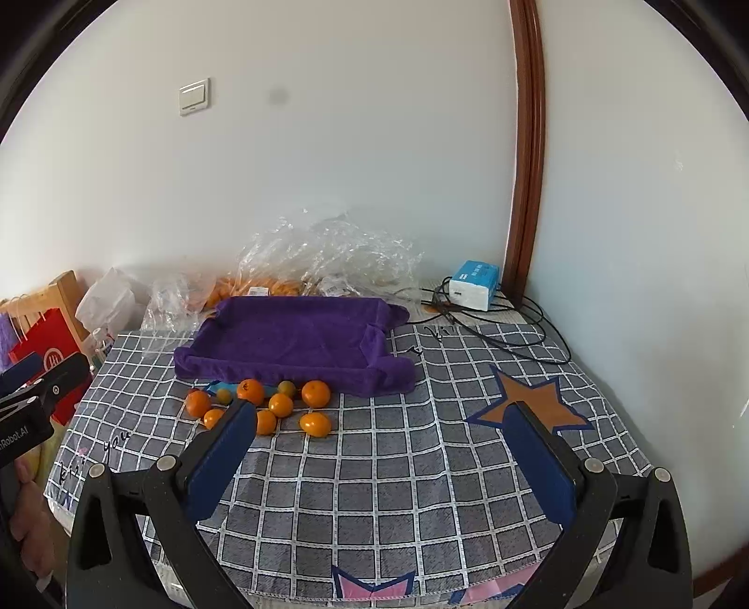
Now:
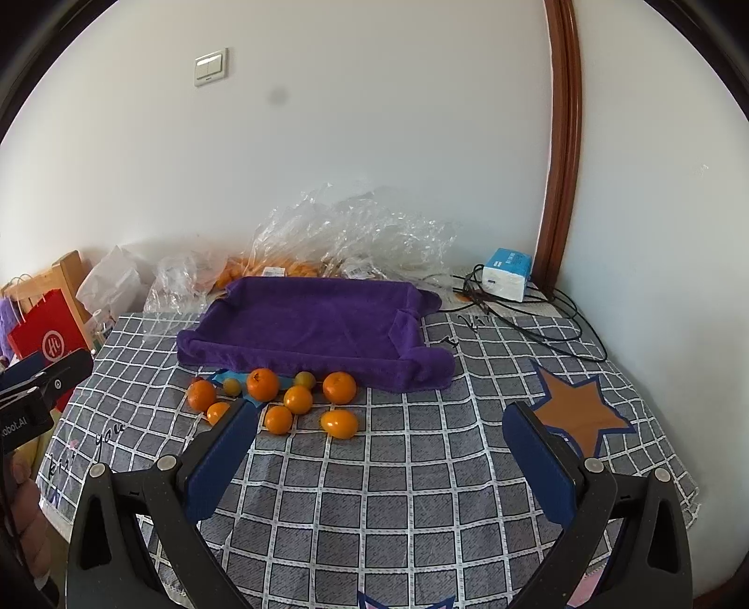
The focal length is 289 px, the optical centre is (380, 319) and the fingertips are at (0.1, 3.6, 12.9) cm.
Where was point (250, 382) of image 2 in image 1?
[239, 391]
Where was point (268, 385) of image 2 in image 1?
[255, 393]
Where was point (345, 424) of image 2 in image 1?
[320, 424]
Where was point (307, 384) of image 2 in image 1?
[288, 392]
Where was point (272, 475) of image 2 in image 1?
[259, 468]
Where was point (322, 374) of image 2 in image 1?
[301, 382]
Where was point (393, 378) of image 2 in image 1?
[361, 384]
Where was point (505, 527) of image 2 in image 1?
[458, 511]
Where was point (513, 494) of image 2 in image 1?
[466, 483]
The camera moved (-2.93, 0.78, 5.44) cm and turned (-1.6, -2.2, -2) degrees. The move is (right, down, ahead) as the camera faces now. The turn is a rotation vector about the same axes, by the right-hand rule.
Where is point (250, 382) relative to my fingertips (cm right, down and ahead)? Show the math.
Same point in image 1: (239, 391)
Lens distortion: too large to triangulate
Depth ~ 31.7 cm
Right of the camera ~ -15.6 cm
Down from the camera ~ 7.6 cm
From the fingertips = (right, down, depth) - fingertips = (-15.6, 7.6, 31.7) - (0.1, 3.6, 12.9) = (-15.7, 4.0, 18.8) cm
Is that point where the fingertips would close? no
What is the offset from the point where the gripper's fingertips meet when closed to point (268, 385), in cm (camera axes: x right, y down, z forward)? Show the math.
Same point in image 1: (255, 393)
Lens distortion: small
Corrected for the turn = (255, 393) rotated by (1.6, 2.2, 2) degrees = (266, 379)
Shift in y = 379 - 385 = -6 px, too small to triangulate
Depth ~ 32.1 cm
Right of the camera ~ -13.3 cm
Down from the camera ~ 7.9 cm
From the fingertips = (right, down, depth) - fingertips = (-13.3, 7.9, 32.1) - (0.1, 3.6, 12.9) = (-13.4, 4.3, 19.2) cm
Is that point where the fingertips would close? no
